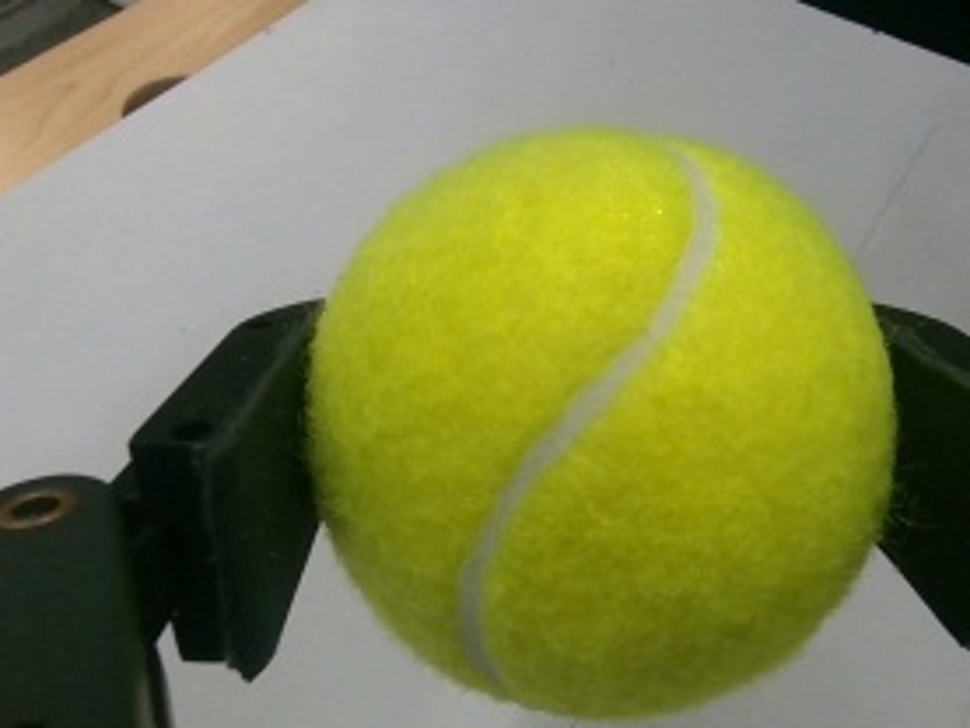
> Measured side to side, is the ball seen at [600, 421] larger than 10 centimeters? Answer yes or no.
no
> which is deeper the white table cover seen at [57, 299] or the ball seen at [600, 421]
the white table cover
